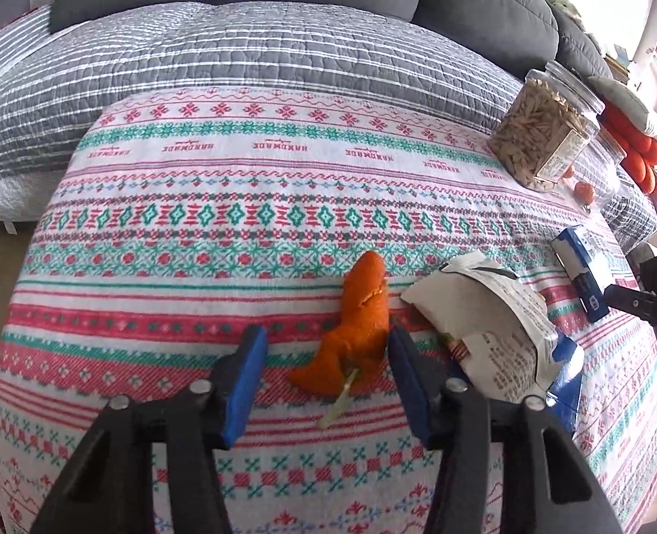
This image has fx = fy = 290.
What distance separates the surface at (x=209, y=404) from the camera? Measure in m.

0.069 metres

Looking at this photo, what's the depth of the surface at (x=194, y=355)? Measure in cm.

11.0 centimetres

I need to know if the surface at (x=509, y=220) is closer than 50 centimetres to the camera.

yep

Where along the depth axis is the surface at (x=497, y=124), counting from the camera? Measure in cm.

30.6 centimetres

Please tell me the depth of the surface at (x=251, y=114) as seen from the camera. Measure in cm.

20.5 centimetres

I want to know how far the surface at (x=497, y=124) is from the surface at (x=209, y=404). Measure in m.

0.427 metres

